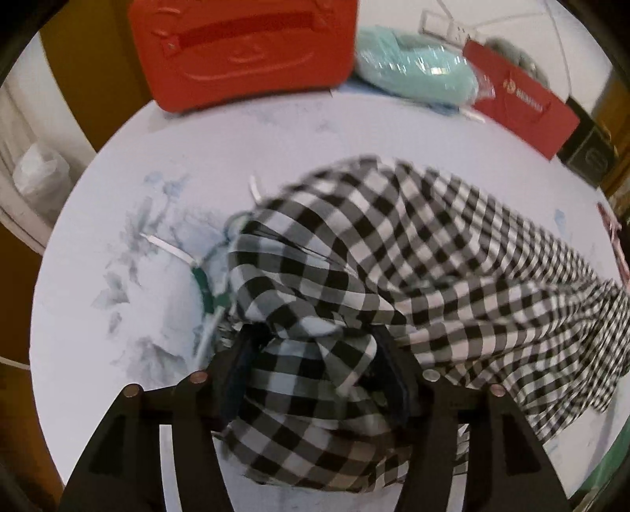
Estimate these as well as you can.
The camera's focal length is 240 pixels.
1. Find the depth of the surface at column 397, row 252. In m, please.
0.149 m.
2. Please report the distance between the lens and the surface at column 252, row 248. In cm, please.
11.5 cm.
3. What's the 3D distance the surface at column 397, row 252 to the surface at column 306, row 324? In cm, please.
8.3 cm.
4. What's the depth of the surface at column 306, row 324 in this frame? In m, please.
0.097 m.
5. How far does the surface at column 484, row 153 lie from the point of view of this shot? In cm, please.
26.1 cm.
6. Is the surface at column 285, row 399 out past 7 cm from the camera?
Yes.
